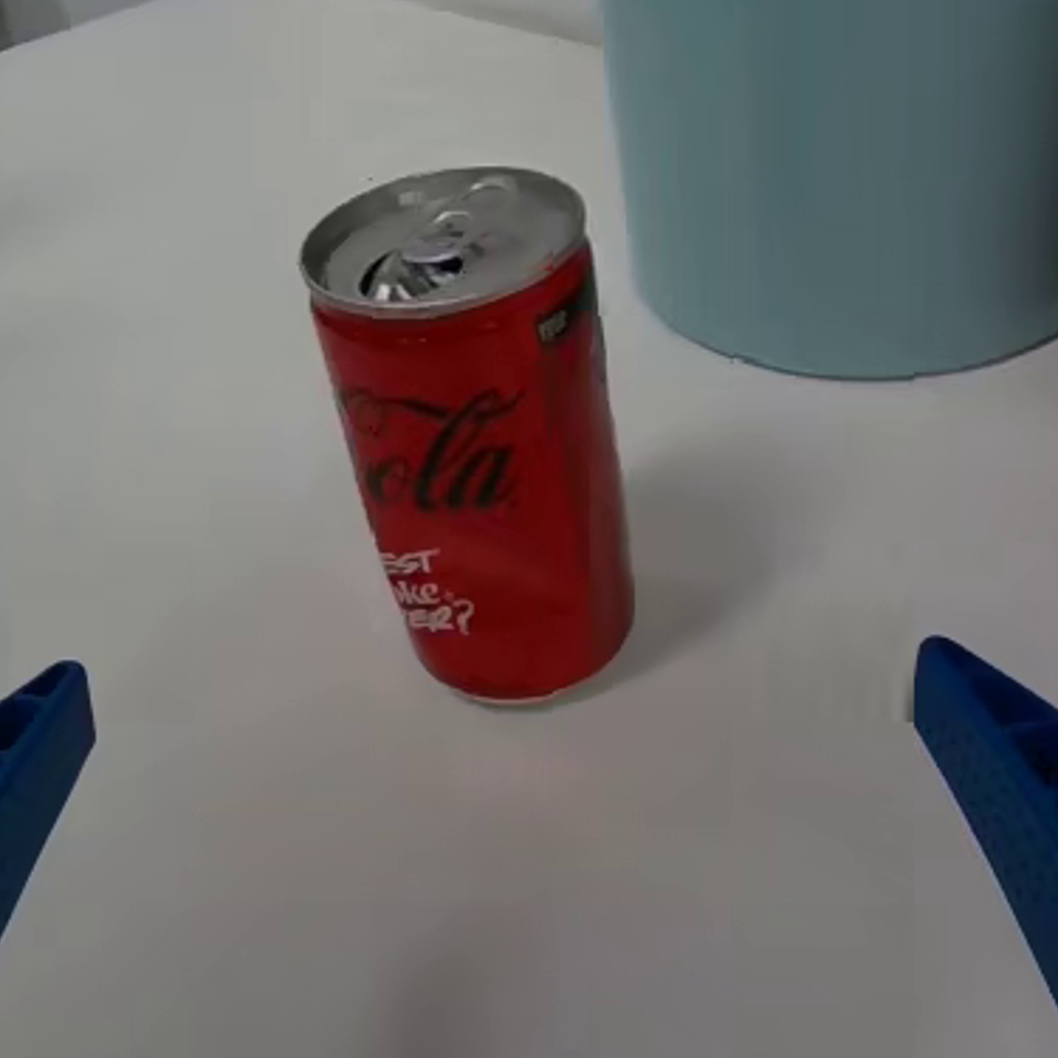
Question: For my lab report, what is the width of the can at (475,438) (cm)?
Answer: Roughly 4.9 cm.

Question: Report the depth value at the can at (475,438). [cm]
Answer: Roughly 19.4 cm.

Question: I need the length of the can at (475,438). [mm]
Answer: Roughly 110 mm.

